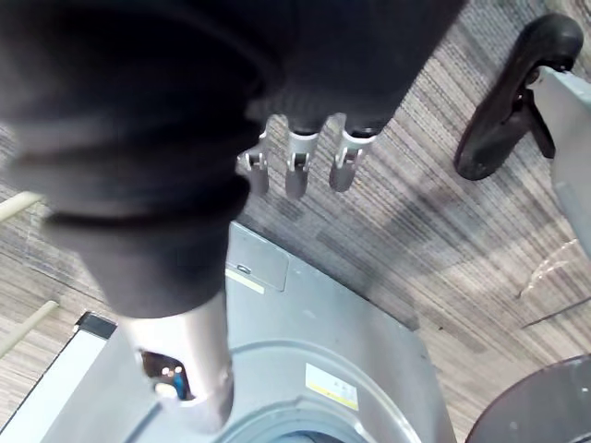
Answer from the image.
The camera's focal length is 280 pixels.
* **3D distance between the spot at (x=296, y=145) and the spot at (x=379, y=371) (metres):** 0.456
* **viewer distance to the spot at (x=398, y=293) (metres):** 0.592
* **front-most of the spot at (x=568, y=336), the spot at (x=296, y=145):** spot at (x=296, y=145)
* **the spot at (x=379, y=371) vs the spot at (x=509, y=58) closest:** spot at (x=509, y=58)
* **the spot at (x=199, y=369) distance from lens (metres):** 0.067
* **the spot at (x=355, y=389) observed depth (metres):** 0.415
* **3D distance between the spot at (x=355, y=389) and the spot at (x=398, y=293) (metres):** 0.246
